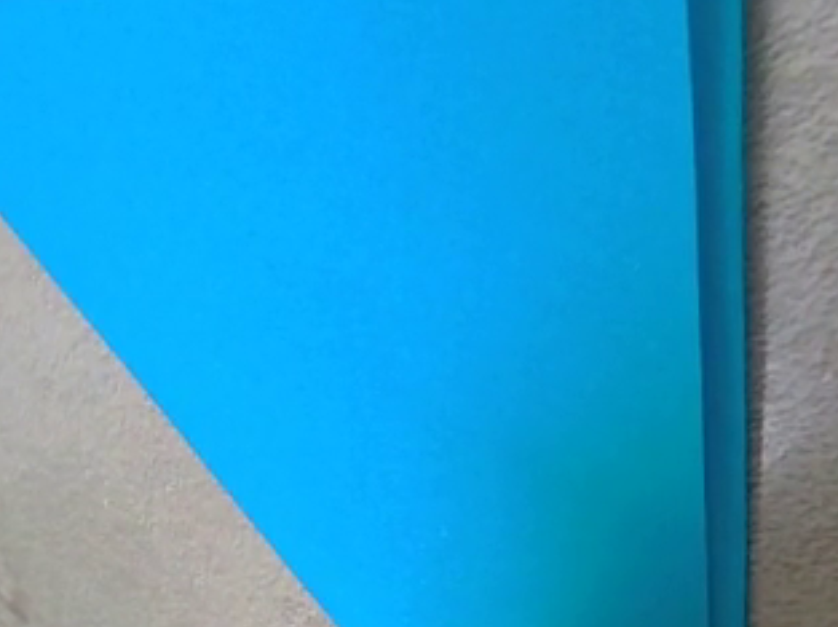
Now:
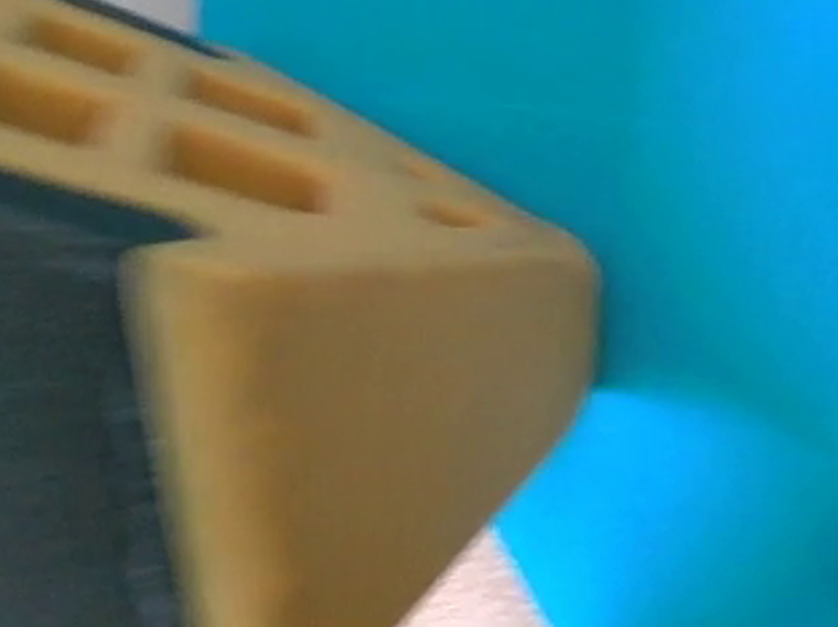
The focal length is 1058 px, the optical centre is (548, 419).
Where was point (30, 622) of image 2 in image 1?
out of view
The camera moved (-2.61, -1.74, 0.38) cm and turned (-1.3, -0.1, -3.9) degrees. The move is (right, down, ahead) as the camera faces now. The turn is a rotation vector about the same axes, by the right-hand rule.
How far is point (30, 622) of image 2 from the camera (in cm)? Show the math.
Same point in image 1: out of view, so can't triangulate
Depth ≈ 5.6 cm
